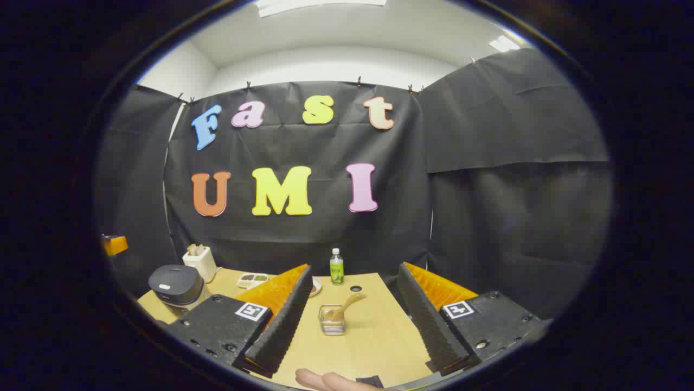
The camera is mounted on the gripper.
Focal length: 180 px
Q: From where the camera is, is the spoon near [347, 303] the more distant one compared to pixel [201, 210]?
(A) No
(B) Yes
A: (A)
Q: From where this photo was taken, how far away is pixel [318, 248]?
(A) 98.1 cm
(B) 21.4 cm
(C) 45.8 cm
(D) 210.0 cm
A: (A)
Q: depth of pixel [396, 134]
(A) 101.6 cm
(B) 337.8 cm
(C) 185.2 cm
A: (A)
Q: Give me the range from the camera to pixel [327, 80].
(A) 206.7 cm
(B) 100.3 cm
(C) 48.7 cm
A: (B)
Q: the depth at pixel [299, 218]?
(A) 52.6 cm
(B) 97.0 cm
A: (B)
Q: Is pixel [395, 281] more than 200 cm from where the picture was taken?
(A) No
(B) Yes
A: (A)
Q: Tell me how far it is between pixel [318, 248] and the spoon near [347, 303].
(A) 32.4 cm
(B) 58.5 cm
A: (B)
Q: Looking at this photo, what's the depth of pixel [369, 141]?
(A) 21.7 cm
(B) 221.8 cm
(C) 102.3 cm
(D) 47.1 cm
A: (C)
